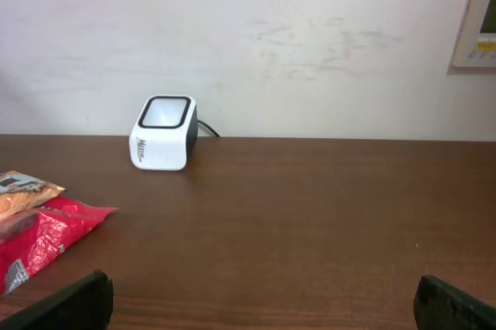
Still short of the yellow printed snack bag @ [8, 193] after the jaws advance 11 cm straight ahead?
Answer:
yes
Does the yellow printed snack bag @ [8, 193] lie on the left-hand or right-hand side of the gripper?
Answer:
Easy: left.
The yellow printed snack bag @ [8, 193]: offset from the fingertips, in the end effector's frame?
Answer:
Shift 29.9 cm left, 10.1 cm down and 25.0 cm forward.
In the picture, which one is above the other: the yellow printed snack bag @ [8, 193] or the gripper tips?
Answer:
In the picture, the yellow printed snack bag @ [8, 193] is above the gripper tips.
